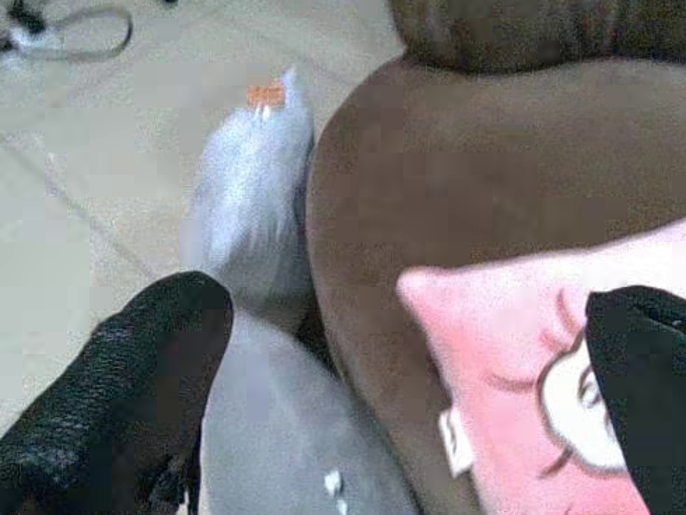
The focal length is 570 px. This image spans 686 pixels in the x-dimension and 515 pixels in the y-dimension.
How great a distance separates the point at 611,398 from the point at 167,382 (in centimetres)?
7.1

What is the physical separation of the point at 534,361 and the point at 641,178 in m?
0.259

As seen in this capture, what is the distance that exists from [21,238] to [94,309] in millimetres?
222

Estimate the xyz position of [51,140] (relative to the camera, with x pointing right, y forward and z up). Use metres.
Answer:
(-0.576, 1.148, 0.231)

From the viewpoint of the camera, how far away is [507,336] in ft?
0.969

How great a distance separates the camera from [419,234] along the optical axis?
459 millimetres

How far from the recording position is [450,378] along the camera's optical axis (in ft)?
1.055

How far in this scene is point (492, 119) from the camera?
522 mm

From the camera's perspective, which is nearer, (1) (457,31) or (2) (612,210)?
(2) (612,210)

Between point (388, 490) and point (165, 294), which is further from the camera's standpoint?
point (388, 490)

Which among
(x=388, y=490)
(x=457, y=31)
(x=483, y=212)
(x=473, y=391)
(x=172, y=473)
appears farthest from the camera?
(x=457, y=31)

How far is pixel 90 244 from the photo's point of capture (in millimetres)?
994

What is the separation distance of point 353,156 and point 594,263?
11.07 inches

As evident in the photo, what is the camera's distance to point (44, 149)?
1134 millimetres

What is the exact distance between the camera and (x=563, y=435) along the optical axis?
262mm

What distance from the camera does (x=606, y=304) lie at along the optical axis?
0.096 meters

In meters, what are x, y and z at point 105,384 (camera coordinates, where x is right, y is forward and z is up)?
(-0.027, 0.067, -0.015)

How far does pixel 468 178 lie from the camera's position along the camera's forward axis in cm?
47.8

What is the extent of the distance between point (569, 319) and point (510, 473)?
82 mm

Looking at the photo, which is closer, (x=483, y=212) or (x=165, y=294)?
(x=165, y=294)

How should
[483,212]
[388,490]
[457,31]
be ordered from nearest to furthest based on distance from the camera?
1. [388,490]
2. [483,212]
3. [457,31]

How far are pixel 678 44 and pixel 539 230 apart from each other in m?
0.319

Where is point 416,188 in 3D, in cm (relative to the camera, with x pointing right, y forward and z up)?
(6.3, 48.6, 5.9)
